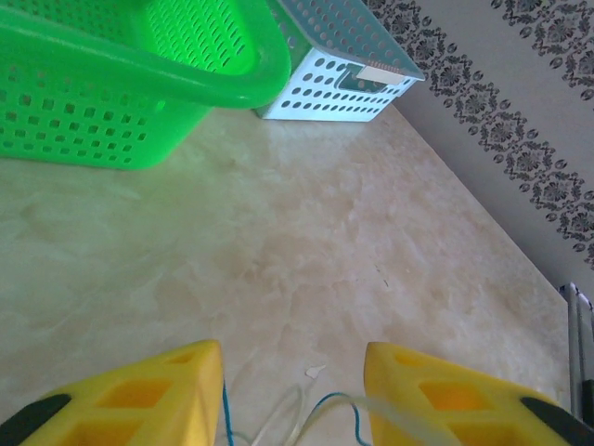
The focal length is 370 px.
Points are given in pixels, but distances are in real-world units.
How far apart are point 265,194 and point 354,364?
132 millimetres

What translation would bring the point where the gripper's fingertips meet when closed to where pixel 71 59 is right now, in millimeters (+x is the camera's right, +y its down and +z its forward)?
(-67, -85, 16)

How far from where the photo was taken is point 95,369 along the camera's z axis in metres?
0.150

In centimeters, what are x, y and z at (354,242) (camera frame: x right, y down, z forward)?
(5.2, 1.4, 30.1)

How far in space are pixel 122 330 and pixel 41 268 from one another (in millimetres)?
44

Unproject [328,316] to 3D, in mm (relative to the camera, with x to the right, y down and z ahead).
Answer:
(24, 59, 240)

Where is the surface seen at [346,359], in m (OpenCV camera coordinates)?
(0.035, 0.083, 0.229)

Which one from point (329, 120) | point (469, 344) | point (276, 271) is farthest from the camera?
point (329, 120)

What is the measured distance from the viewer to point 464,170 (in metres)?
0.604

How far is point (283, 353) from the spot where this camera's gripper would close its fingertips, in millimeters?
117

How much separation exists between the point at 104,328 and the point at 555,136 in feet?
2.018

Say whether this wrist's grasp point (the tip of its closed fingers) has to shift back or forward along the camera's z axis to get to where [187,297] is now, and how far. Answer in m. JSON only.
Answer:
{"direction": "forward", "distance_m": 0.097}

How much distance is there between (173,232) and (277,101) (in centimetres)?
15.8

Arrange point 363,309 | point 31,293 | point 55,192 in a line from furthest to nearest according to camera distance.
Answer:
point 363,309 > point 55,192 > point 31,293

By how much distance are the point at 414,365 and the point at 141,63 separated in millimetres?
121

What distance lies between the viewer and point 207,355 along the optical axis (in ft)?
0.266

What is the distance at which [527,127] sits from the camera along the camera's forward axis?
0.538 m

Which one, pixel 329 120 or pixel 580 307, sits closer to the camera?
pixel 329 120

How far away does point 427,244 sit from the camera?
37.2 cm

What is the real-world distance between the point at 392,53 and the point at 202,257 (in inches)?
13.77

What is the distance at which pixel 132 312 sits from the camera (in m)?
0.171

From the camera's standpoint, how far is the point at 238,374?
0.601 ft

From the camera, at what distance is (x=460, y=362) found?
0.293 meters

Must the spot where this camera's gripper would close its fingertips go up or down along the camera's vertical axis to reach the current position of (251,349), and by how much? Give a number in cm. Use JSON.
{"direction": "down", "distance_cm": 3.2}

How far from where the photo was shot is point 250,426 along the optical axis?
0.172 metres

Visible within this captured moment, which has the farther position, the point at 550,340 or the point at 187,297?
the point at 550,340

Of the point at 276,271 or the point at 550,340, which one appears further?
the point at 550,340
